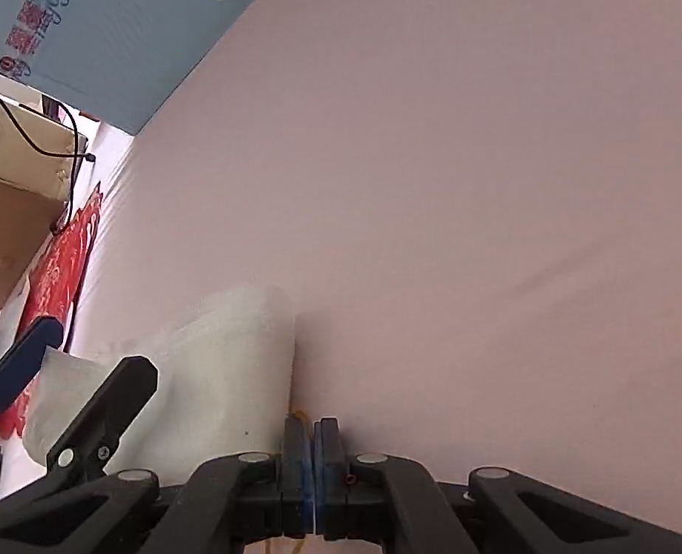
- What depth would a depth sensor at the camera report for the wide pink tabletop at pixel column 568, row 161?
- roughly 14.0 cm
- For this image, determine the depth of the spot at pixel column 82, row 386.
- roughly 22.7 cm
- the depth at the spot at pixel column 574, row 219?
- roughly 13.3 cm
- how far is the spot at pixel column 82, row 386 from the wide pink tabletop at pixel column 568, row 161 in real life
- roughly 21.4 cm
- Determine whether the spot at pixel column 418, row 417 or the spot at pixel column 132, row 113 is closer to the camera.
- the spot at pixel column 418, row 417
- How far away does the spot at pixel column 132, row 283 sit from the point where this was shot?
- roughly 35.7 cm
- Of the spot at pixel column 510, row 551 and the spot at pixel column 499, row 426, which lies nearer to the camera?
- the spot at pixel column 510, row 551
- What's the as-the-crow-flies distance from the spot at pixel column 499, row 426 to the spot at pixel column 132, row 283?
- roughly 29.2 cm
